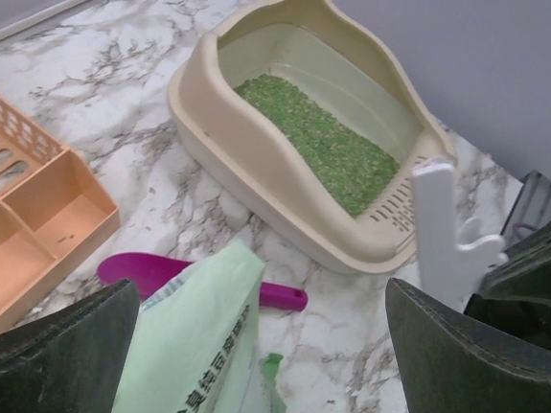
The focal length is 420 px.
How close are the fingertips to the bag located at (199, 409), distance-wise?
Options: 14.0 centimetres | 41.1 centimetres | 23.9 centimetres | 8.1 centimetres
14.0 centimetres
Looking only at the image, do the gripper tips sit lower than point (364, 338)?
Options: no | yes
no
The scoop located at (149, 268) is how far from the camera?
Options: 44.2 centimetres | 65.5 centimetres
44.2 centimetres
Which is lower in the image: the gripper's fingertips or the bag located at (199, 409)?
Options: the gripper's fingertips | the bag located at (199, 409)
the bag located at (199, 409)
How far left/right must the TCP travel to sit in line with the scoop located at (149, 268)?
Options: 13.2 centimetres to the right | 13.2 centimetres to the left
13.2 centimetres to the left
